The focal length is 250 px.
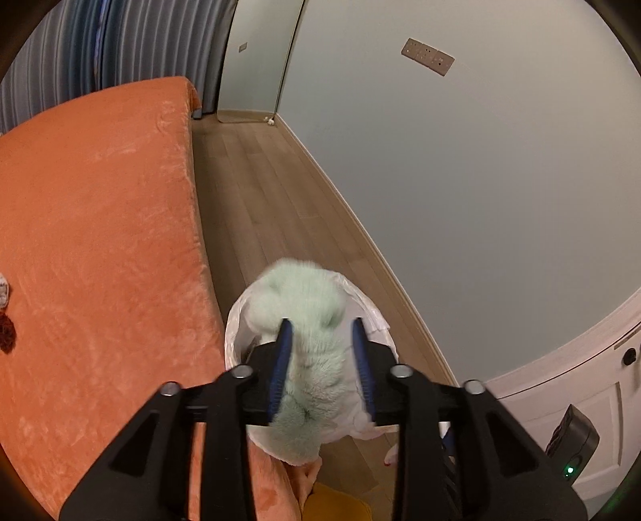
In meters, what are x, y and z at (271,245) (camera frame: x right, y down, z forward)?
(-0.220, -0.066, 1.066)

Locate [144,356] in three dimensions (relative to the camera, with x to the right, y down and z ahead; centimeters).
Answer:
(-24.2, 13.1, 25.4)

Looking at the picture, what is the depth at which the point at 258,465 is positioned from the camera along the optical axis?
228mm

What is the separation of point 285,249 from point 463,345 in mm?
865

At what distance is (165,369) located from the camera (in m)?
0.257

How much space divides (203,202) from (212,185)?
0.141 meters

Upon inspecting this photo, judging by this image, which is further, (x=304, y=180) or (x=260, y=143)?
(x=260, y=143)

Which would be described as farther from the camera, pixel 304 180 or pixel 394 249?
pixel 304 180

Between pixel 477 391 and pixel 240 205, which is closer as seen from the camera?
pixel 477 391

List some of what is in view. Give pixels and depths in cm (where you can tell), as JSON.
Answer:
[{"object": "white-lined bin", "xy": [236, 321], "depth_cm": 30.1}, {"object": "orange bed", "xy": [100, 225]}, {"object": "wooden floor", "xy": [265, 188], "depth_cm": 127.4}, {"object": "fluffy green cloth", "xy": [305, 321]}]

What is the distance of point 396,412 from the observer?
0.213ft

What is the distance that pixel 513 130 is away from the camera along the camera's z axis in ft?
1.662

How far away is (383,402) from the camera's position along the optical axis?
0.069m

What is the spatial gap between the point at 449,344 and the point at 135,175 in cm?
120.7

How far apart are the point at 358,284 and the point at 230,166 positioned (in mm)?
972

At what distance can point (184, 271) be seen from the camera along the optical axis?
0.355m

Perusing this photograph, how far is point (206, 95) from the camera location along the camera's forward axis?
1.410 meters

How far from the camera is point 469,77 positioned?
0.555 meters
